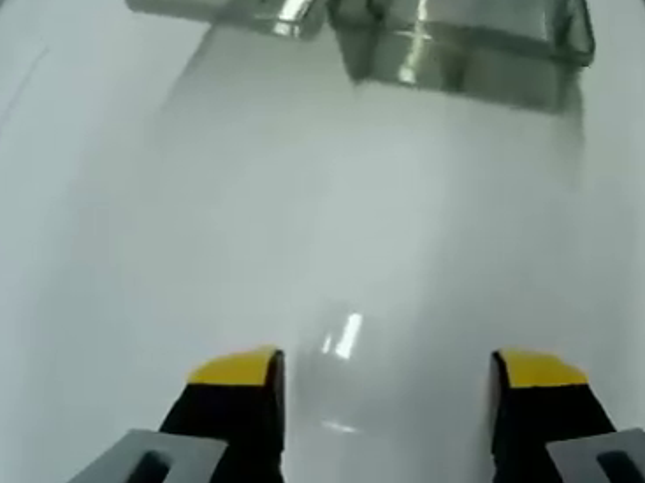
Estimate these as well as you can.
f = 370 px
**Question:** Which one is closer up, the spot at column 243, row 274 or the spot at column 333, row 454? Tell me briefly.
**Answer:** The spot at column 333, row 454, by the look of it.

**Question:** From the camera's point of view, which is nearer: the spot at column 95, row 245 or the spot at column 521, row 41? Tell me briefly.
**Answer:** Pretty sure it's the spot at column 521, row 41.

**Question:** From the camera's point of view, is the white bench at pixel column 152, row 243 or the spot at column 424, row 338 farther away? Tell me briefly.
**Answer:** The more distant is the white bench at pixel column 152, row 243.

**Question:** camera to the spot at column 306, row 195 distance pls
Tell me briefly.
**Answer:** Roughly 16.9 cm from the viewpoint.

